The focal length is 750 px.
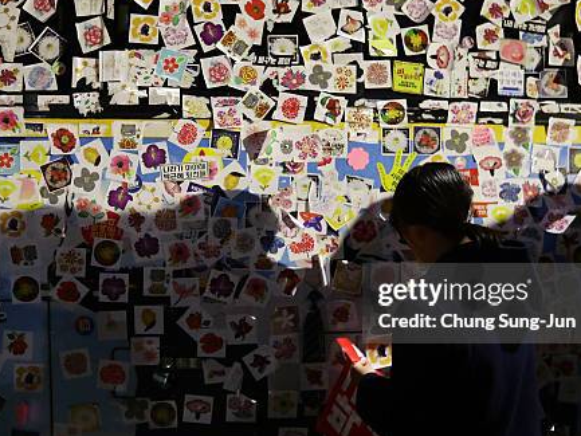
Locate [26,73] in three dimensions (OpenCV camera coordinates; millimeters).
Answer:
(-1320, -724, 3715)

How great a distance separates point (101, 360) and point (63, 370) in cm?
19

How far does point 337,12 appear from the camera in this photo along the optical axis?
3.90m

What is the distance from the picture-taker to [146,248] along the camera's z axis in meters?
3.80

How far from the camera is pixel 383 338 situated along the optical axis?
4.01m

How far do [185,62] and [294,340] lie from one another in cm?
154

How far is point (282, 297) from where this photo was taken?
153 inches

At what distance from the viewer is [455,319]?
2.12 metres

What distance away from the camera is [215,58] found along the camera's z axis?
3830 mm

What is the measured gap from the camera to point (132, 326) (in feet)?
12.5

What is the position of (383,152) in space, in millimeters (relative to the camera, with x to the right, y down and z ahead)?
(488, -347, 3934)

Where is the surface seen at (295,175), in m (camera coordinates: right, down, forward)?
(0.03, -0.22, 3.88)

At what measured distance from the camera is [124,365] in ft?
12.5

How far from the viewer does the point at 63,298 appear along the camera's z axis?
3760 mm

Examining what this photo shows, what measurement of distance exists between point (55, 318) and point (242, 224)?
3.45 feet

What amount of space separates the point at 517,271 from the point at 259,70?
202cm

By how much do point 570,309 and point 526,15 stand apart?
164cm

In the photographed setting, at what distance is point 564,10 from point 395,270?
171 centimetres
